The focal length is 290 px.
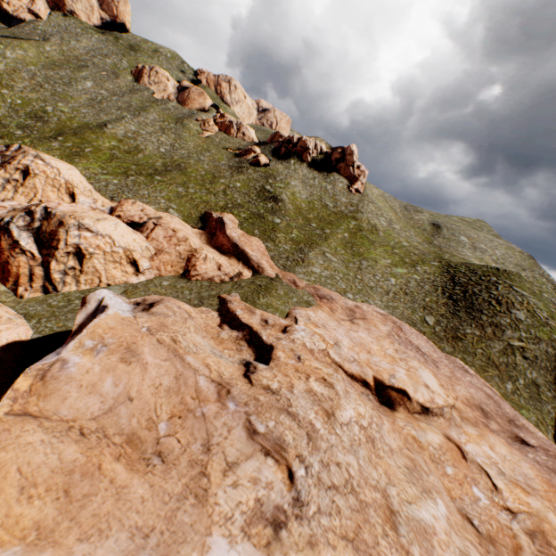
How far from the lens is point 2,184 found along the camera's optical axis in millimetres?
33046

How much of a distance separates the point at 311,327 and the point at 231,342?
8.27 meters

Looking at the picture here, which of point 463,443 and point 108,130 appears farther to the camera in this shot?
point 108,130

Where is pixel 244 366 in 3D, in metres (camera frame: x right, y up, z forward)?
(-2.20, -5.83, 18.83)

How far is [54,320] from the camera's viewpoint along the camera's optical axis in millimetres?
24403

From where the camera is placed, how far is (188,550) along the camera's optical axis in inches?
388

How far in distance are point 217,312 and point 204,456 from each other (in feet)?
52.1

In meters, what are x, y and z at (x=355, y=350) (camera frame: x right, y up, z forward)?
(6.88, -6.38, 25.23)

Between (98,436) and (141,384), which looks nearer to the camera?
(98,436)

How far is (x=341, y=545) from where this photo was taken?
11.5 meters

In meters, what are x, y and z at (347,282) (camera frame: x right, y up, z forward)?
(9.31, -0.51, 37.97)

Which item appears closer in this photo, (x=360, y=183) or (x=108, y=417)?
(x=108, y=417)

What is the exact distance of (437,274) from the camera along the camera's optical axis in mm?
43163

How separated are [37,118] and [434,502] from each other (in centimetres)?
8276

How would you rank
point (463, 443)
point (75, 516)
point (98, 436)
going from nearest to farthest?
point (75, 516)
point (98, 436)
point (463, 443)

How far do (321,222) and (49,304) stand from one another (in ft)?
131

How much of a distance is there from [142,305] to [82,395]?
8484 millimetres

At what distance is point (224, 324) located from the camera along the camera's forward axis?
25.4m

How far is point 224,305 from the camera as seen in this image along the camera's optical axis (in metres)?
28.9

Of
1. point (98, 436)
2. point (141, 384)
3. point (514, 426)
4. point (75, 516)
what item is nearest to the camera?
point (75, 516)

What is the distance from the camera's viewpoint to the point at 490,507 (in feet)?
53.7

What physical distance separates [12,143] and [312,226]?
52965 millimetres

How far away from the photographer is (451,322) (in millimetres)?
34932
